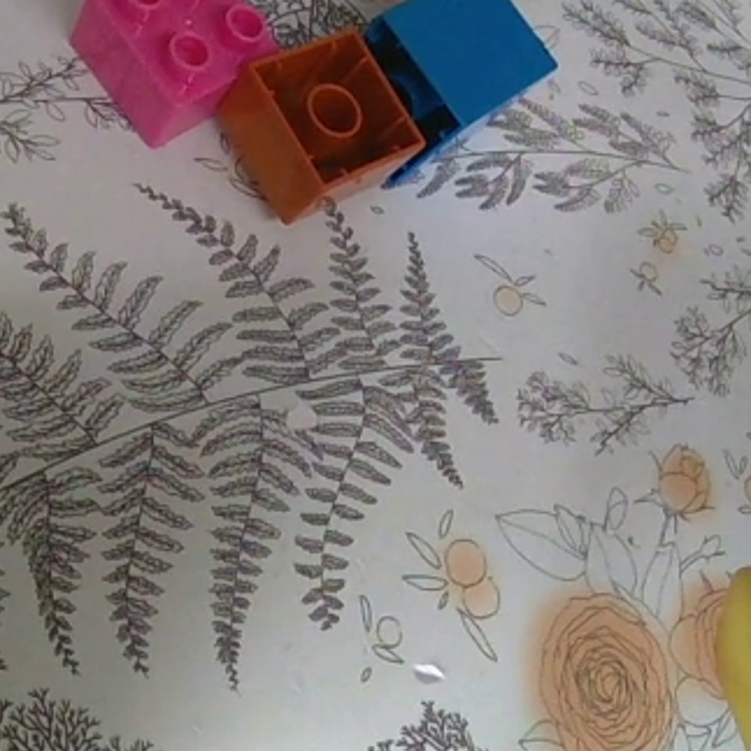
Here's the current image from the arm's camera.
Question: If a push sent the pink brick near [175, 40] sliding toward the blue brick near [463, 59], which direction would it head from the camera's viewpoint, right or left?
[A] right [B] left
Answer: [A]

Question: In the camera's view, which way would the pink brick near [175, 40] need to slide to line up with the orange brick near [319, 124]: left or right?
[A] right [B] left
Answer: [A]

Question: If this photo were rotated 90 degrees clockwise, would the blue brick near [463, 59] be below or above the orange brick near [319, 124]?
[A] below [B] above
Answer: [A]

